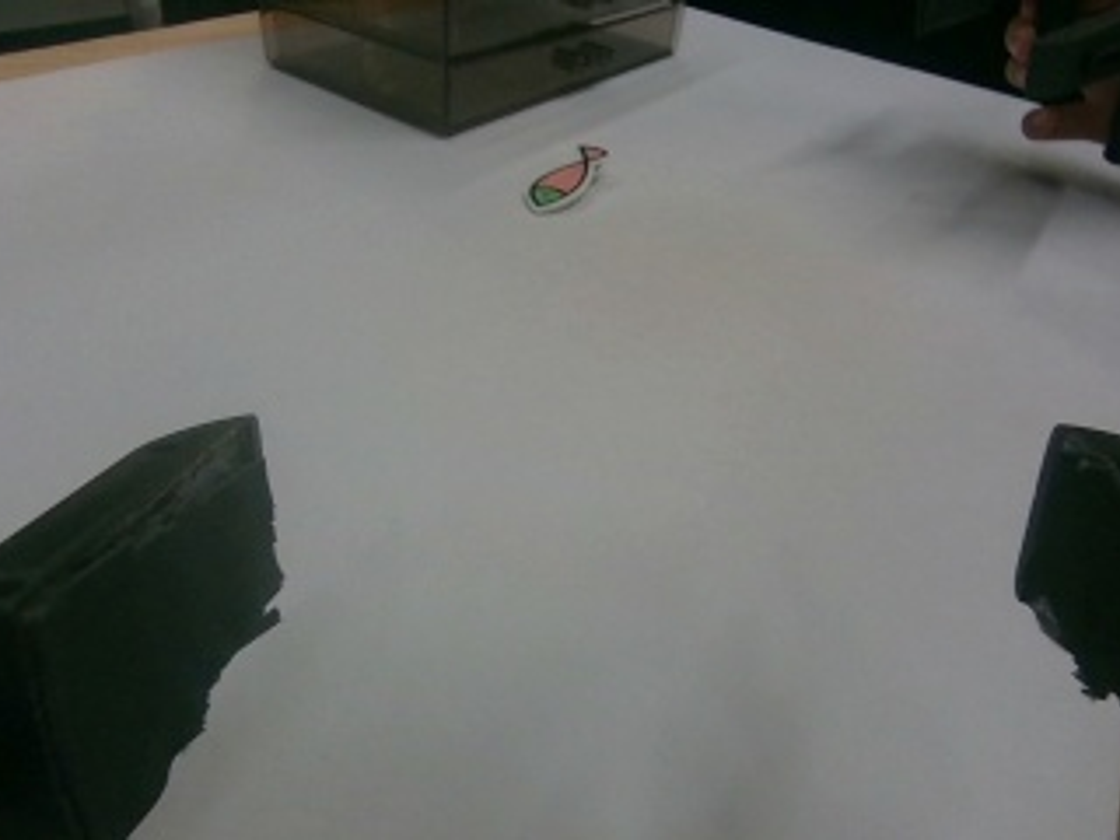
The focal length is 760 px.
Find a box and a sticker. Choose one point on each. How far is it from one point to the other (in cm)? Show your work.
Box: at (446, 61), depth ≈ 34.9 cm
Sticker: at (561, 187), depth ≈ 34.5 cm
Gap across the image ≈ 8.0 cm
Depth gap = 34.9 - 34.5 = 0.4 cm
Distance = √(gap across the image² + depth gap²) = √(8.0² + 0.4²) = 8.0 cm
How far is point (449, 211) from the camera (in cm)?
31.8
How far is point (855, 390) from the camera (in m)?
0.257
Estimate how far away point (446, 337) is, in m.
0.253
